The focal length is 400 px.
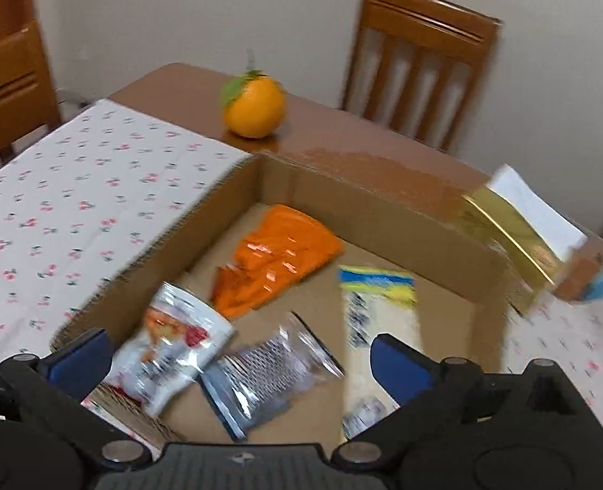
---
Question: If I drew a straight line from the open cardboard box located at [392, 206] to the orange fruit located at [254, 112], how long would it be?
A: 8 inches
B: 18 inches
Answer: A

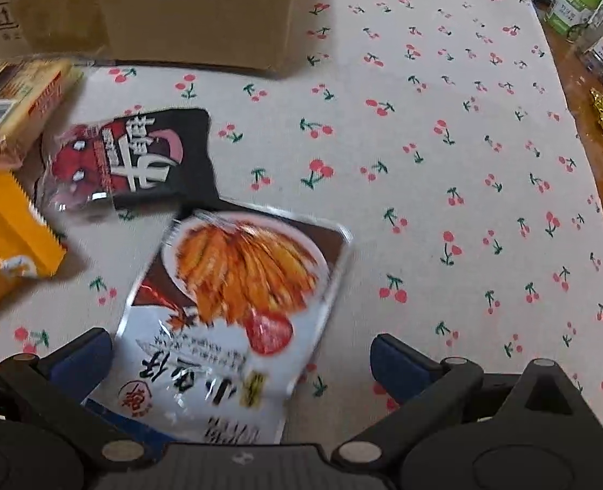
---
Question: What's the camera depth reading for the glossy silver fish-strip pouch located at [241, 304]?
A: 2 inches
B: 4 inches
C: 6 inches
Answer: C

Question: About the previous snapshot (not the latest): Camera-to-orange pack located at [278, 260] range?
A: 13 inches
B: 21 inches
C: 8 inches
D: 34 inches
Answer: A

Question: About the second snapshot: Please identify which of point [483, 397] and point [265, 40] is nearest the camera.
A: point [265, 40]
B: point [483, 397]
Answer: B

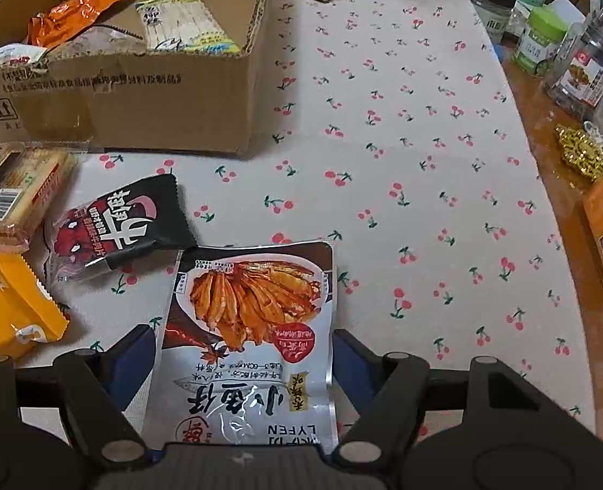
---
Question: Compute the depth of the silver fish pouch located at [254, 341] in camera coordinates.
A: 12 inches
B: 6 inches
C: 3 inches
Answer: B

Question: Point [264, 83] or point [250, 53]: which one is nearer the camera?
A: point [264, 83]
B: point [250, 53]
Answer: B

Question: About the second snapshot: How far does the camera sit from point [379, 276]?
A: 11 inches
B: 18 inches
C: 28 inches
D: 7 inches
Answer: D

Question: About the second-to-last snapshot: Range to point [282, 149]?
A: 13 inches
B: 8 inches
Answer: B

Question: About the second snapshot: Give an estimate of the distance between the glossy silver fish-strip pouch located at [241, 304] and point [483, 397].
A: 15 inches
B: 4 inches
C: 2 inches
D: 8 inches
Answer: B

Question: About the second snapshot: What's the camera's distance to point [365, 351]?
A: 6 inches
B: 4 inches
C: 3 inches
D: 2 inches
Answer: A

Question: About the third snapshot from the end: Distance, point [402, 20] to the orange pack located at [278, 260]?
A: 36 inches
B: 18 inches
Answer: A

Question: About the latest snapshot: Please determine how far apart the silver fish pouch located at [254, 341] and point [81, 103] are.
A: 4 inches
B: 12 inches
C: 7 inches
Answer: C

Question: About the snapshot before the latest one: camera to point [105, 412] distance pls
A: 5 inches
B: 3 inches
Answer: A

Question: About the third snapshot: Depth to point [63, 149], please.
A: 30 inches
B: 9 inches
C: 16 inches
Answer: B

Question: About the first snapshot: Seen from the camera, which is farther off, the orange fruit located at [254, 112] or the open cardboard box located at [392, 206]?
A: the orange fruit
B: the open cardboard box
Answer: A

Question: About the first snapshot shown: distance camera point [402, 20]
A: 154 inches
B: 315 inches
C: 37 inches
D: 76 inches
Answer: C

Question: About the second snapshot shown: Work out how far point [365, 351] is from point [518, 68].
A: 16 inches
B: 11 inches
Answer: B

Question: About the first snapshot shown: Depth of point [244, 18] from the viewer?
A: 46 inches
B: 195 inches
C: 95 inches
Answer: A

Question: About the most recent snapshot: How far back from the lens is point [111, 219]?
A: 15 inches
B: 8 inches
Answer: B

